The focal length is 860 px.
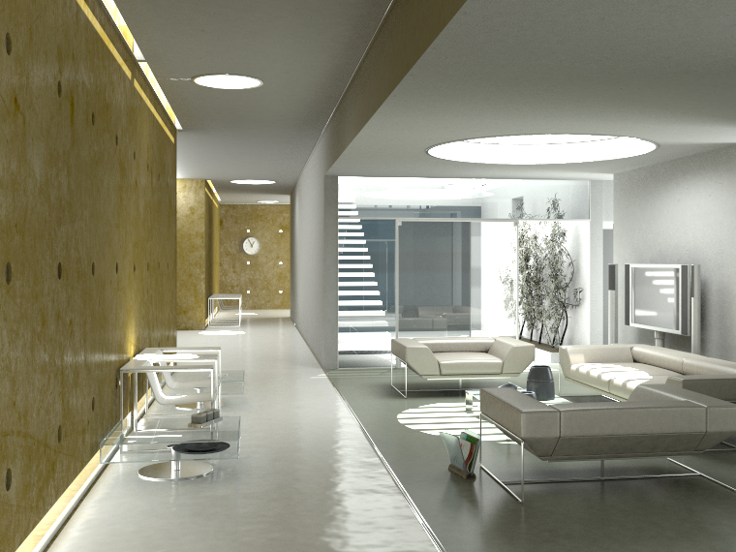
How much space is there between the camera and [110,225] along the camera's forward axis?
6471mm

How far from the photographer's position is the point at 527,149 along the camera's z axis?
34.2 ft

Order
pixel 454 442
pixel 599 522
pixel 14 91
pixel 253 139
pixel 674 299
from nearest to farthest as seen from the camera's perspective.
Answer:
1. pixel 14 91
2. pixel 599 522
3. pixel 454 442
4. pixel 674 299
5. pixel 253 139

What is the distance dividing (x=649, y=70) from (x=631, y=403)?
2125 mm

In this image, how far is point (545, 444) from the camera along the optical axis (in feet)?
17.6

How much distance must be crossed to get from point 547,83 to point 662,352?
4.00 meters

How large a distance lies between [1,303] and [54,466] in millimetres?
1351

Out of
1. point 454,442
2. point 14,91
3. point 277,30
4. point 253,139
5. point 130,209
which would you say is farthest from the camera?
point 253,139

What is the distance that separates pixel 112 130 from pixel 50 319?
7.85 feet

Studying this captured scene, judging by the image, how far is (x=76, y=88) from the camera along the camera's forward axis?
5.19 metres

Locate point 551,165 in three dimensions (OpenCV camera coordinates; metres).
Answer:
(2.28, -1.38, 10.61)

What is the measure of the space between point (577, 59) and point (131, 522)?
3.75 metres

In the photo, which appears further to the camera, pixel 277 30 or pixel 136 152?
pixel 136 152

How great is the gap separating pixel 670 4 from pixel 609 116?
3149 millimetres

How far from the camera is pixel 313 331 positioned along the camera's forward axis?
14215 millimetres

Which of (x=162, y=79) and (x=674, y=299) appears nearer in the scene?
(x=162, y=79)

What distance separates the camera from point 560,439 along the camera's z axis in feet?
17.6

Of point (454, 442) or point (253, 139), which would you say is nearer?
point (454, 442)

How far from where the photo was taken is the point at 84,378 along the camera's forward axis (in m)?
5.49

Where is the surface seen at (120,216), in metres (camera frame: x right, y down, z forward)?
(-1.98, -0.48, 6.94)

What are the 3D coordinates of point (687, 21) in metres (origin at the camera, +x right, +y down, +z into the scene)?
(1.60, -1.27, 4.24)

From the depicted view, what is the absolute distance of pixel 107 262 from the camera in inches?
250

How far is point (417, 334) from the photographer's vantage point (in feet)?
39.9
